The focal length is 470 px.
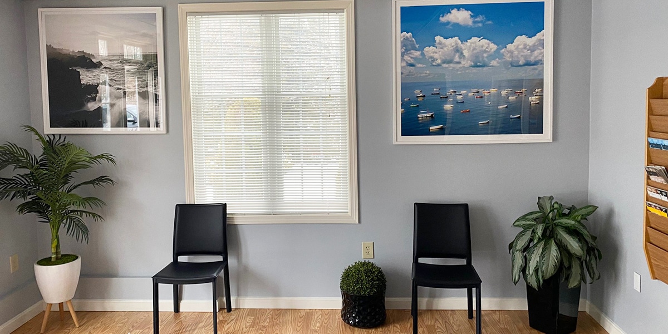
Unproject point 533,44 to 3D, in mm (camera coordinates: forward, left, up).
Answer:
(3086, -1294, 798)

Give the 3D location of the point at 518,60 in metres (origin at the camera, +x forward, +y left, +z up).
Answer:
(3.10, -1.21, 0.69)

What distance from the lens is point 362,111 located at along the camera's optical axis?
3199mm

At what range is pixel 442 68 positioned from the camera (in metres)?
3.13

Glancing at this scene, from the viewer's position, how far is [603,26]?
2.92m

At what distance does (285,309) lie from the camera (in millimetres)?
3332

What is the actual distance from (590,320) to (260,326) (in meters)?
2.14

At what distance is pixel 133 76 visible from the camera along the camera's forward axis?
127 inches

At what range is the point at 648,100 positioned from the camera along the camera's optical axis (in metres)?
2.34

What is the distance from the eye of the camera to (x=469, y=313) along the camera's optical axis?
3.12 metres

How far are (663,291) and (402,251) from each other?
1482 millimetres

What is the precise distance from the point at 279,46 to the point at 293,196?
1.03 m

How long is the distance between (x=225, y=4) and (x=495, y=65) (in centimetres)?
183

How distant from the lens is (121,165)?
10.8 ft

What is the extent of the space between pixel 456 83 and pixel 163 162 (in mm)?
2058

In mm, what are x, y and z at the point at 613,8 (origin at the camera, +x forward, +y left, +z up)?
(2801, -1647, 935)

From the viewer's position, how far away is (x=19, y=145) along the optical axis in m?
3.19

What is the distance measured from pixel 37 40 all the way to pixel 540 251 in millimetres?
3538
